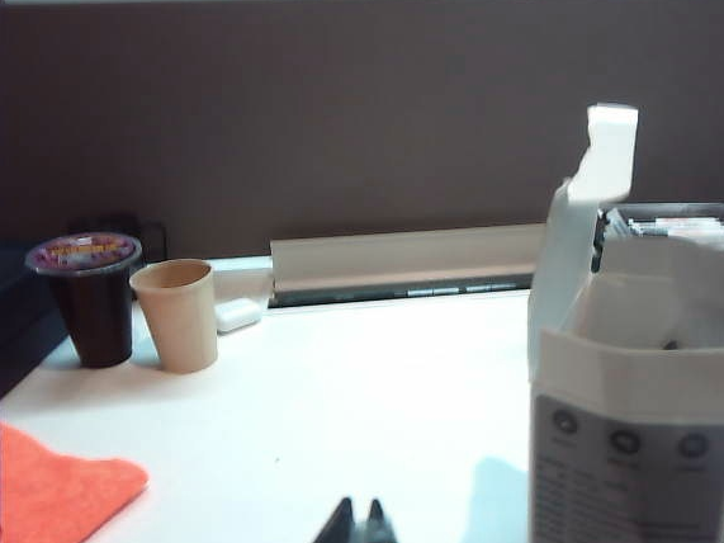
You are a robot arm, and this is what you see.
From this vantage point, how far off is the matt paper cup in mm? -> 536 mm
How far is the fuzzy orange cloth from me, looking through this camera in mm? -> 389 mm
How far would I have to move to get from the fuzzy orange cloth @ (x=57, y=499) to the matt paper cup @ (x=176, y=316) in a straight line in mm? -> 188 mm
